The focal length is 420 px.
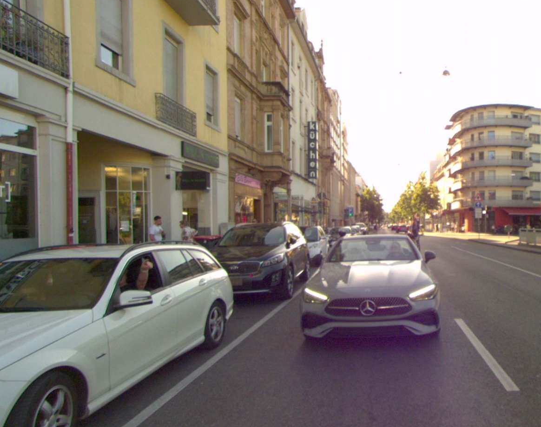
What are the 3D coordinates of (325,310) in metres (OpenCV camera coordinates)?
(0.68, 1.15, 5.00)

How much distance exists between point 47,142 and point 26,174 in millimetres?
737

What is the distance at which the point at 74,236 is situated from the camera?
10642mm

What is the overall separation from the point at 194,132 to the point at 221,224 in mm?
4024

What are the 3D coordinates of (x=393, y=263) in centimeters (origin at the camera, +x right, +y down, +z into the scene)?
(222, 90, 730)

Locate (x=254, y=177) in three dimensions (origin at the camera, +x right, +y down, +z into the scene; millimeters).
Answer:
(-523, -1763, 22267)

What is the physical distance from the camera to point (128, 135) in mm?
12591

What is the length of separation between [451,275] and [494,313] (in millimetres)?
5517

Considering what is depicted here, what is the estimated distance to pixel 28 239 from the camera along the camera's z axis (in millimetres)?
10013

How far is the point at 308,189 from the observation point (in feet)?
120

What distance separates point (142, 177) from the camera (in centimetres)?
1732

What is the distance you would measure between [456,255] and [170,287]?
656 inches

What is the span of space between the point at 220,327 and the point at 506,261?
13.8 m

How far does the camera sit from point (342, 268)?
7.56m

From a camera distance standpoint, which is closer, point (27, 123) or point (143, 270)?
point (143, 270)

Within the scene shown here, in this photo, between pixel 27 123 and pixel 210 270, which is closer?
pixel 210 270

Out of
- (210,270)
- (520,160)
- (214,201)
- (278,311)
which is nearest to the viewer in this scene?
(210,270)

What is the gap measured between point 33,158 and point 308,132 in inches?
1156

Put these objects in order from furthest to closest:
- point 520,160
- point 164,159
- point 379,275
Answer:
point 520,160
point 164,159
point 379,275

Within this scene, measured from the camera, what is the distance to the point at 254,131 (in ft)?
73.7

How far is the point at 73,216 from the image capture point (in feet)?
34.9

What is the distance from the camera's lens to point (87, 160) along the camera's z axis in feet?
46.2

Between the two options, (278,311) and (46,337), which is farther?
(278,311)
